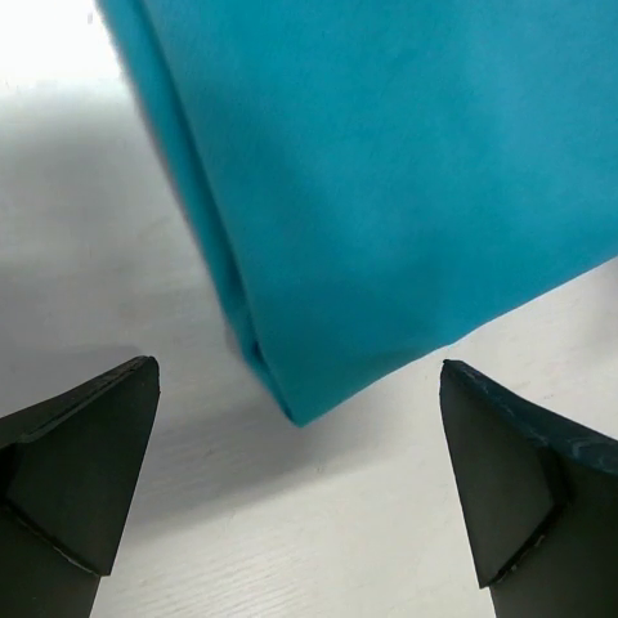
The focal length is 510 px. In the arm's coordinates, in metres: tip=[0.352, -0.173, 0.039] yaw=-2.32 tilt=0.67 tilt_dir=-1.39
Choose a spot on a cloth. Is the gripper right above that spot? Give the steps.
Cloth: pixel (397, 168)
Spot straight below the gripper: (274, 346)
Gap right in the picture ≈ 0.042 m
Gap up in the picture ≈ 0.055 m
Picture right, in the arm's axes = (cos(yaw), sin(yaw)) = (cos(-2.32), sin(-2.32)) = (-0.681, -0.732)
Picture up, in the arm's axes = (-sin(yaw), cos(yaw)) = (0.732, -0.681)
Move = gap right × picture right + gap up × picture up = 0.042 × (-0.681, -0.732) + 0.055 × (0.732, -0.681) = (0.012, -0.068) m
Goal = tip + move = (0.352, -0.173) + (0.012, -0.068) = (0.364, -0.241) m
Length of the move = √(0.012² + (-0.068)²) = 0.069 m
Lined up (within 0.02 m)? 0.069 ≥ 0.02, so no
